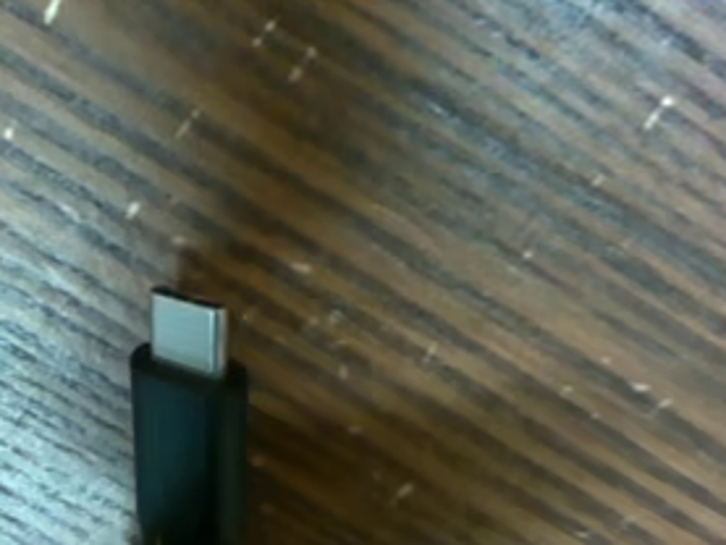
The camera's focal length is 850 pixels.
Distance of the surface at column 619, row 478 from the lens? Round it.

9 cm

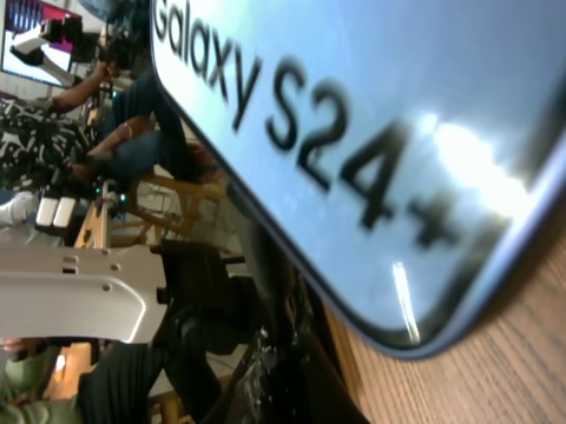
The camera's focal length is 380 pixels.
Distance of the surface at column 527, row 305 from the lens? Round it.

24 cm

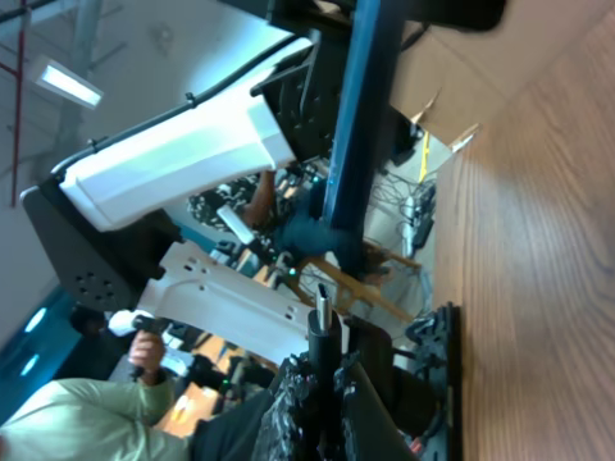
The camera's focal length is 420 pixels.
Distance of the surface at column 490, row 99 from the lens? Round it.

78 cm

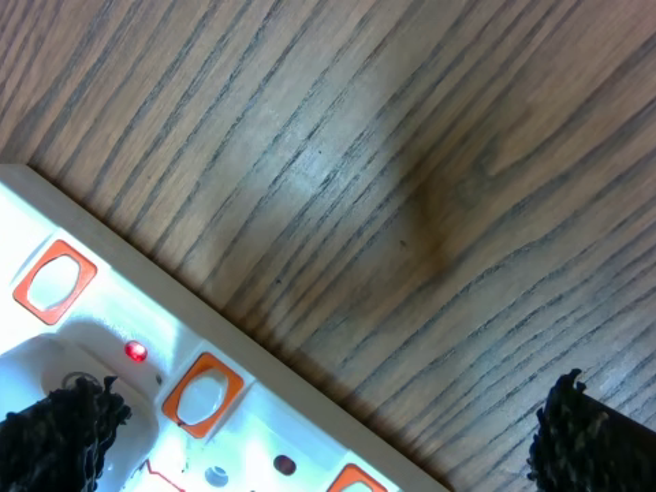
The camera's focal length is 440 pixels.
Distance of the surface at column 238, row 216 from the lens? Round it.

14 cm

